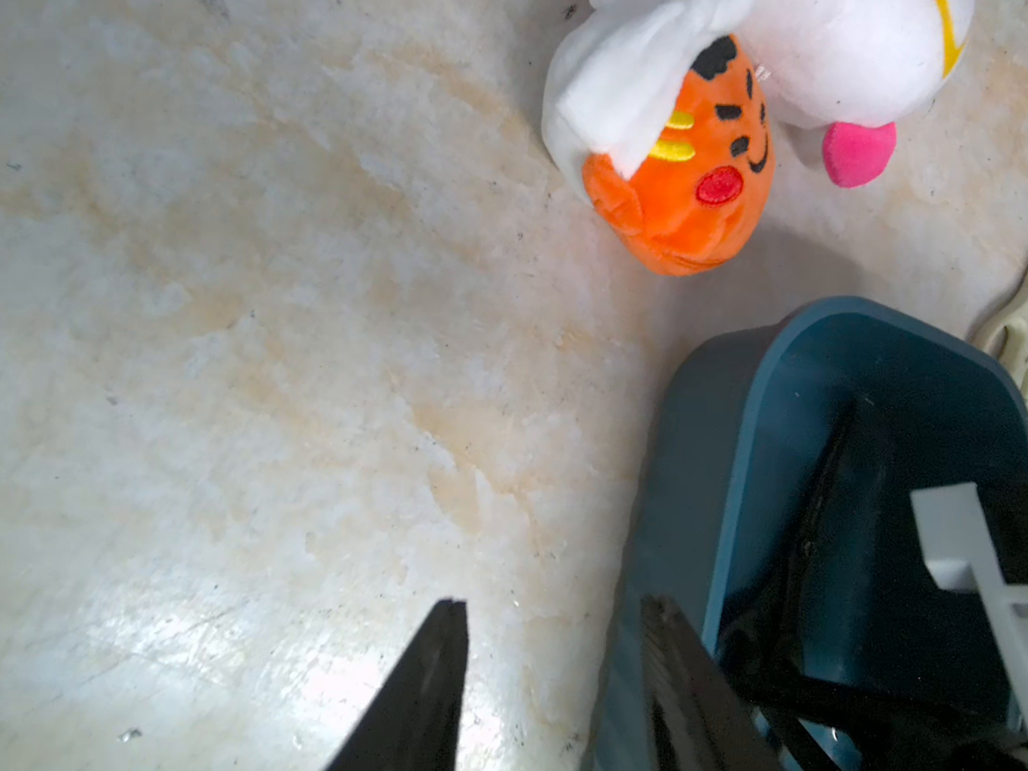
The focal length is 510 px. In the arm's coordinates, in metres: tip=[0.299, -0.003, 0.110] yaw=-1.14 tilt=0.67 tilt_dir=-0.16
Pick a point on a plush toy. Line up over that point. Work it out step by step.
Plush toy: at (653, 119)
Going straight down, the gripper lands at: (454, 505)
Error right in the image ≈ 0.045 m
Error up in the image ≈ 0.116 m
Image right, in the arm's axes = (cos(yaw), sin(yaw)) = (cos(-1.14), sin(-1.14)) = (0.418, -0.909)
Image up, in the arm's axes = (-sin(yaw), cos(yaw)) = (0.909, 0.418)
Move = error right × image right + error up × image up = 0.045 × (0.418, -0.909) + 0.116 × (0.909, 0.418) = (0.124, 0.008) m
Goal = tip + move = (0.299, -0.003) + (0.124, 0.008) = (0.423, 0.005) m
Length of the move = √(0.124² + 0.008²) = 0.124 m
Lined up before moving (within 0.02 m)? 0.124 ≥ 0.02, so no
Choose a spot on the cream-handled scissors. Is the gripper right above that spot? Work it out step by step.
Cream-handled scissors: at (1018, 332)
Going straight down, the gripper lands at: (454, 505)
Error right in the image ≈ 0.343 m
Error up in the image ≈ 0.067 m
Image right, in the arm's axes = (cos(yaw), sin(yaw)) = (cos(-1.14), sin(-1.14)) = (0.418, -0.909)
Image up, in the arm's axes = (-sin(yaw), cos(yaw)) = (0.909, 0.418)
Move = error right × image right + error up × image up = 0.343 × (0.418, -0.909) + 0.067 × (0.909, 0.418) = (0.204, -0.284) m
Goal = tip + move = (0.299, -0.003) + (0.204, -0.284) = (0.503, -0.287) m
Length of the move = √(0.204² + (-0.284)²) = 0.350 m
Lined up (within 0.02 m)? 0.350 ≥ 0.02, so no
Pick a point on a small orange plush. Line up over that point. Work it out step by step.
Small orange plush: at (683, 213)
Going straight down, the gripper lands at: (454, 505)
Error right in the image ≈ 0.062 m
Error up in the image ≈ 0.092 m
Image right, in the arm's axes = (cos(yaw), sin(yaw)) = (cos(-1.14), sin(-1.14)) = (0.418, -0.909)
Image up, in the arm's axes = (-sin(yaw), cos(yaw)) = (0.909, 0.418)
Move = error right × image right + error up × image up = 0.062 × (0.418, -0.909) + 0.092 × (0.909, 0.418) = (0.110, -0.018) m
Goal = tip + move = (0.299, -0.003) + (0.110, -0.018) = (0.409, -0.021) m
Length of the move = √(0.110² + (-0.018)²) = 0.111 m
Lined up before moving (within 0.02 m)? 0.111 ≥ 0.02, so no
